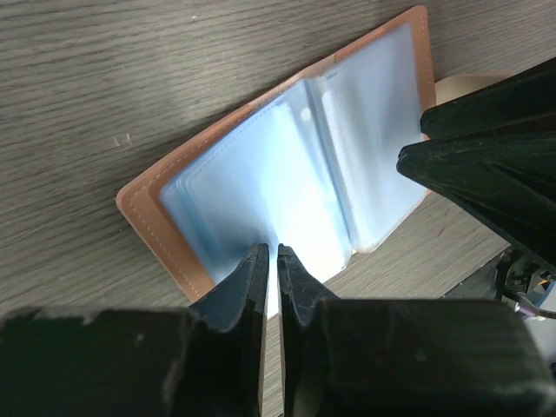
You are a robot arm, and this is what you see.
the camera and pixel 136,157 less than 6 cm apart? No.
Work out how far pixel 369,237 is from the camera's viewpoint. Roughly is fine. Somewhere near 18 cm.
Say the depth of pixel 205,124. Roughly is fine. 12 cm, roughly.
